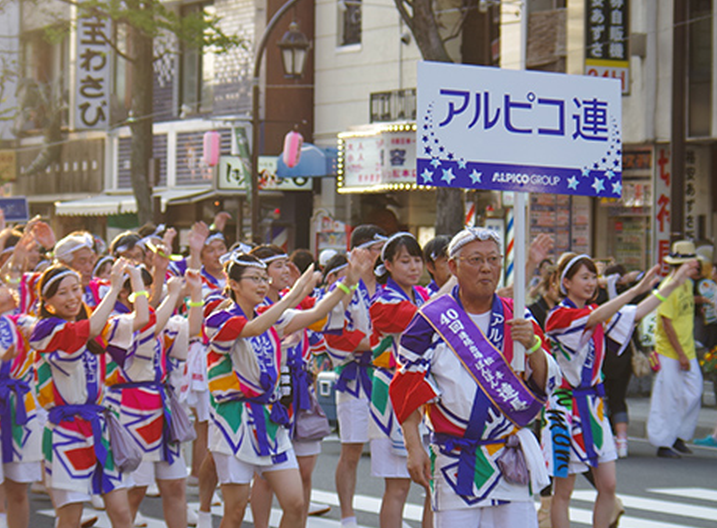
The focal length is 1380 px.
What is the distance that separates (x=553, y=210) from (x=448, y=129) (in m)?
20.6

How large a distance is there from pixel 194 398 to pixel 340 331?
2695 millimetres

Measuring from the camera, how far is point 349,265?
7.44 metres

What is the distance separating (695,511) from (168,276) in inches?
184

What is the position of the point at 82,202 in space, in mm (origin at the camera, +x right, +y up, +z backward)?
(-8024, 1776, -39938)

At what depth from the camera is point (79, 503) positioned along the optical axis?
7.37 metres

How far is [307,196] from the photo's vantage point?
114ft

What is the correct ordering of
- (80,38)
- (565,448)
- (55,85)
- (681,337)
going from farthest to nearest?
(55,85), (80,38), (681,337), (565,448)

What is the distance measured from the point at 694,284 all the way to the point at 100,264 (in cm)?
1181

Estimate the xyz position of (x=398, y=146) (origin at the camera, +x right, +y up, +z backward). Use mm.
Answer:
(791, 2332, -27615)

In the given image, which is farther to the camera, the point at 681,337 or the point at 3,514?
the point at 681,337

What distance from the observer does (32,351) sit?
8.26m

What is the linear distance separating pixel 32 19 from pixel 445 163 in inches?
1628

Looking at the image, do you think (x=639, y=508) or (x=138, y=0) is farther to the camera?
(x=138, y=0)

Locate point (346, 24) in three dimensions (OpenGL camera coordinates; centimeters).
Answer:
(-29, 578, -3358)

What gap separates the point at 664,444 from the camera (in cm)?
1415

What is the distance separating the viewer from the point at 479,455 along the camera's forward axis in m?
6.10

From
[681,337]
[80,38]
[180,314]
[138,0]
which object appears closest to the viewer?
[180,314]

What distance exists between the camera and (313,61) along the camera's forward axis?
34458 mm

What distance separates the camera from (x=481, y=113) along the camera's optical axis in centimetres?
681

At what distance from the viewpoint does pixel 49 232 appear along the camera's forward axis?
10279 mm

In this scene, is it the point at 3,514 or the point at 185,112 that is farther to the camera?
the point at 185,112

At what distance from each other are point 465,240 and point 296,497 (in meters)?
2.08
